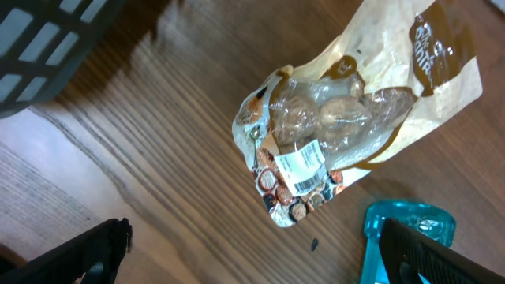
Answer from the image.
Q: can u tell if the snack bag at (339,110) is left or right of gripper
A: right
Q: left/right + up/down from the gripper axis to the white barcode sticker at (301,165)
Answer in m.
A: 0.039 metres right; 0.037 metres down
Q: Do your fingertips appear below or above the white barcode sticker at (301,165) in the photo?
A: below
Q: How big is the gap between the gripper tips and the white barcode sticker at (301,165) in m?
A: 0.123 metres
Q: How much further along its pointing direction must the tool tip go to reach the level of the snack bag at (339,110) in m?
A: 0.121 metres
